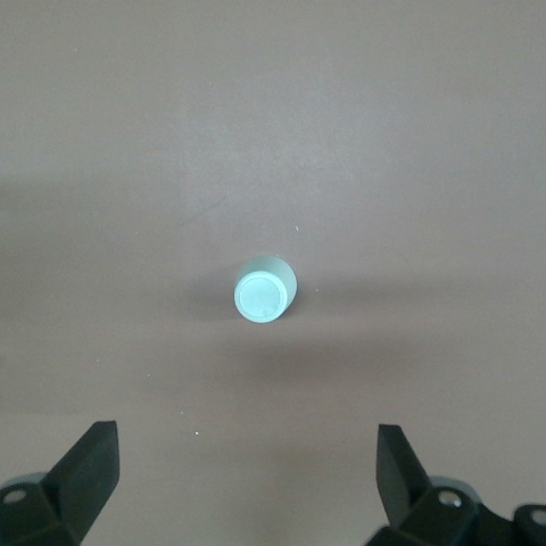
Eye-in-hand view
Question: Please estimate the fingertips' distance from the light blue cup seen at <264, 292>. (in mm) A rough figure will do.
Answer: 302 mm

